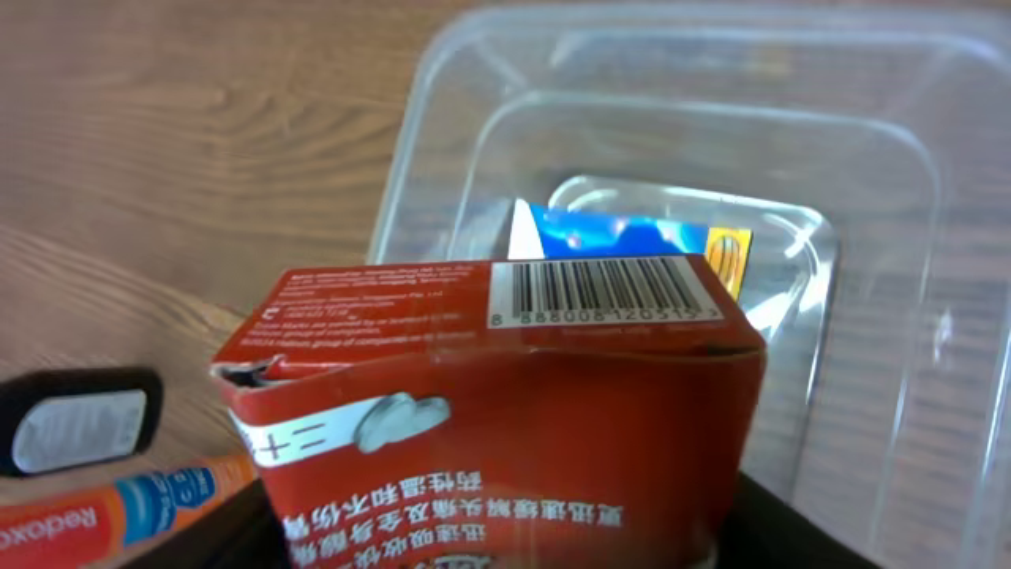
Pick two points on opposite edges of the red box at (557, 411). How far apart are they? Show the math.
Physical span ≈ 6.3 cm
Opposite edges: (231, 411), (752, 411)
Apparent span = 752 − 231 = 521 px
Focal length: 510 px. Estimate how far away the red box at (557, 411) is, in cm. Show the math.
Depth = focal length × physical span ÷ apparent span = 510 × 6.3 ÷ 521 = 6.2 cm
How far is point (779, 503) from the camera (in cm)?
6.8
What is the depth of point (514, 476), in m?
0.066
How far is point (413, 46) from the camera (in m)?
0.261
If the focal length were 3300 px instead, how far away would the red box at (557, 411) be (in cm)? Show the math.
Depth = focal length × physical span ÷ apparent span = 3300 × 6.3 ÷ 521 = 39.9 cm
